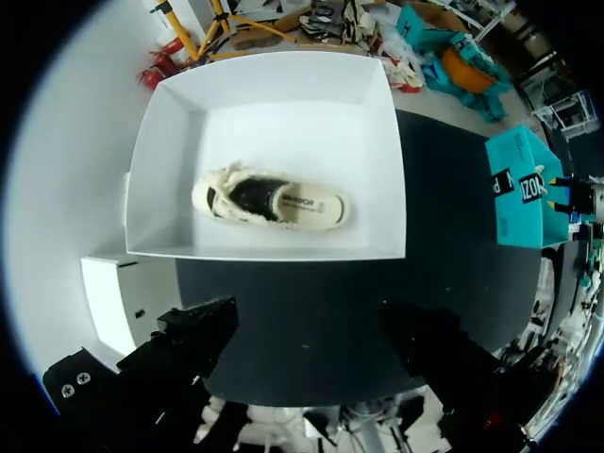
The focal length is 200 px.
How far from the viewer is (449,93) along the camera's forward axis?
42.37 inches

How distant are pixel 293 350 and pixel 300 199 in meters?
0.289

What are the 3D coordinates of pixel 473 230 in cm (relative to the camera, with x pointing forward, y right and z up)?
(35.5, 38.1, 0.8)

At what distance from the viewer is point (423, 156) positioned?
0.349m

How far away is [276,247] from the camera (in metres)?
0.340

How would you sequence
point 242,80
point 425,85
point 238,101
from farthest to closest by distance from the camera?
point 425,85, point 238,101, point 242,80

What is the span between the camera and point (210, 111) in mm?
332

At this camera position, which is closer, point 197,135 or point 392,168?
point 392,168

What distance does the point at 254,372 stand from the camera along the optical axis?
347 mm

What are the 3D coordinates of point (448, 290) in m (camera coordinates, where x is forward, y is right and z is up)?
(0.355, 0.306, -0.125)

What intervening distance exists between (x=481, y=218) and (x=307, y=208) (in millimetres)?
427

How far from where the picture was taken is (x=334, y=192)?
1.013 ft

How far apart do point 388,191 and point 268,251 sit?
201 mm

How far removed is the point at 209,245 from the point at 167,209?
0.366ft

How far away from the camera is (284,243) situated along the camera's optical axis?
0.340 m

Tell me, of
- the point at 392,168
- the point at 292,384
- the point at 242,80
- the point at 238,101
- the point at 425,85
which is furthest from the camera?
the point at 425,85

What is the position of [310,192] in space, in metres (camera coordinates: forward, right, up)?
(0.313, -0.002, 0.065)

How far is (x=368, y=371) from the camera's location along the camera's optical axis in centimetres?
35.3

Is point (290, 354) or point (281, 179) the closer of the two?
point (281, 179)

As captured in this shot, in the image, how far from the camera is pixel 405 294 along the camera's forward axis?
0.352 meters

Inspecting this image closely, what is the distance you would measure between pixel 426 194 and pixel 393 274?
173mm

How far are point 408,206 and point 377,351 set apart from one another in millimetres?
305
